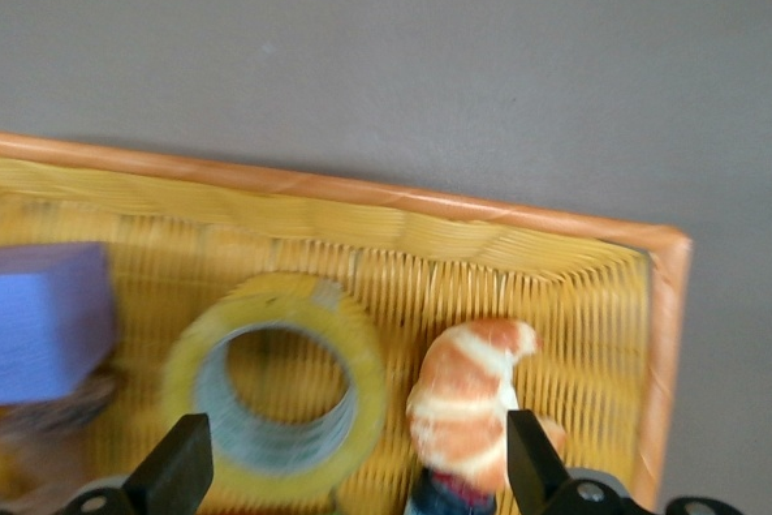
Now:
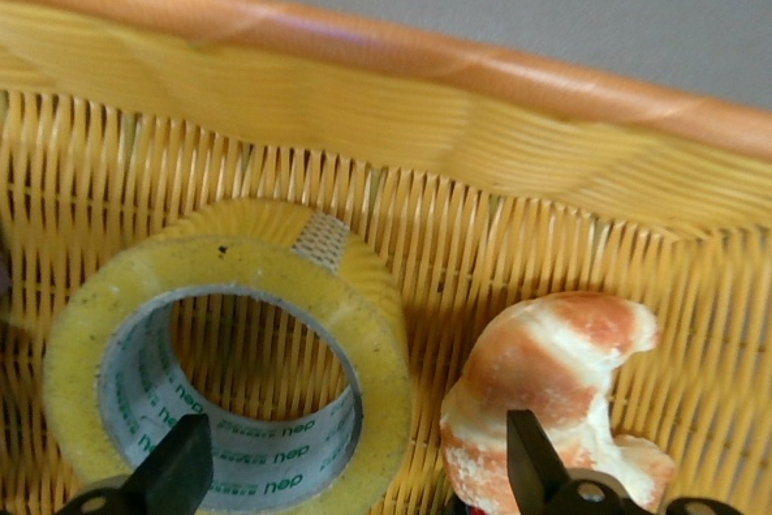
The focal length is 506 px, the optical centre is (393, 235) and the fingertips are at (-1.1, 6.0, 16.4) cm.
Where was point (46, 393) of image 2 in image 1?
[167, 394]
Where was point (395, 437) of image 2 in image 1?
[376, 412]
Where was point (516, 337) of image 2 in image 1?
[447, 347]
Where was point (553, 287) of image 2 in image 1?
[475, 317]
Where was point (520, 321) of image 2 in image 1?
[449, 337]
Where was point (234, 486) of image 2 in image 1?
[274, 460]
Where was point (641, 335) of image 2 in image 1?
[524, 341]
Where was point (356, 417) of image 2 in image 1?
[352, 402]
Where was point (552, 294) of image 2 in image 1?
[473, 320]
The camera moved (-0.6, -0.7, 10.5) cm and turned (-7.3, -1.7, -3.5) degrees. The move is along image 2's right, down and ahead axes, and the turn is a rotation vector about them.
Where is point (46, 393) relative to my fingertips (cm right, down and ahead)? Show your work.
Match in image 1: (167, 394)
Lens distortion: small
With the camera's turn undone = (167, 394) rotated by (7.3, 1.7, 3.5) degrees = (184, 311)
Disparity in x = 184 - 46 = 138 px
Pixels from centre = 184 - 393 = -209 px
Depth = (focal length · move right - pixels from centre · move ahead) / disparity = (506 · (-0.6) - (-209) · 10.5) / 138 = (-303.6 - (-2194.5)) / 138 = 1890.9 / 138 = 13.7 cm
Right of the camera = (x - centre x) · depth / focal length = (46 - 393) · 13.7 / 506 = -9.4 cm
Down from the camera = (y - centre y) · depth / focal length = (393 - 235) · 13.7 / 506 = 4.3 cm
From the fingertips = (right, down, depth) - fingertips = (-9.4, 4.3, 13.7) - (-1.1, 6.0, 16.4) = (-8.3, -1.7, -2.7) cm
If I closed now, would that point be between the fingertips? no
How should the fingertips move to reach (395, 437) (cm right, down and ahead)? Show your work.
Match in image 1: (376, 412)
Lens distortion: small
With the camera's turn undone = (376, 412) rotated by (7.3, 1.7, 3.5) degrees = (383, 341)
Disparity in y = 341 - 437 = -96 px
Pixels from centre = 341 - 235 = 106 px
Depth = (focal length · move down - pixels from centre · move ahead) / disparity = (506 · (-0.7) - 106 · 10.5) / (-96) = (-354.2 - 1113) / (-96) = -1467.2 / (-96) = 15.3 cm
Right of the camera = (x - centre x) · depth / focal length = (395 - 393) · 15.3 / 506 = 0.1 cm
Down from the camera = (y - centre y) · depth / focal length = (437 - 235) · 15.3 / 506 = 6.1 cm
From the fingertips = (right, down, depth) - fingertips = (0.1, 6.1, 15.3) - (-1.1, 6.0, 16.4) = (1.2, 0.1, -1.1) cm
If I closed now, would that point be between the fingertips? yes
